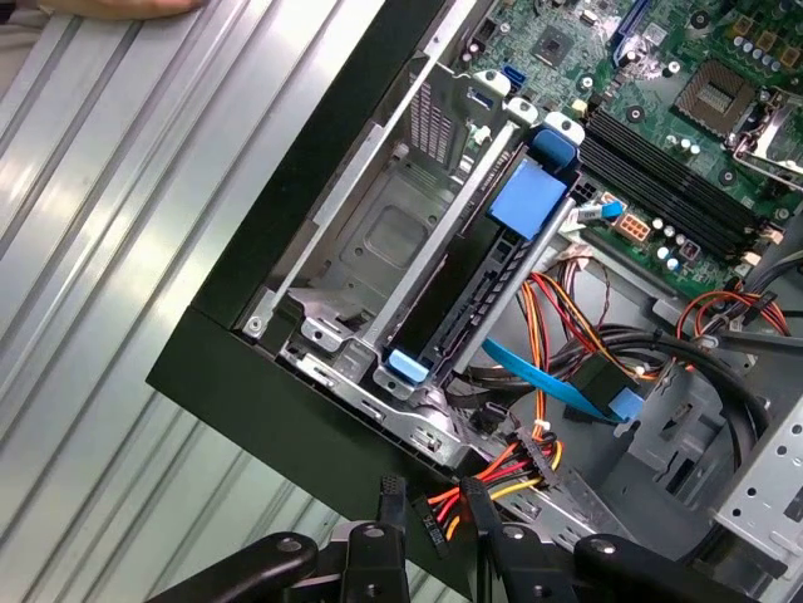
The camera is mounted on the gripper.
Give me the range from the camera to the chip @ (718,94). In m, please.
around 0.326 m
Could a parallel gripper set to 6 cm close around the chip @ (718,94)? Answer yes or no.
yes
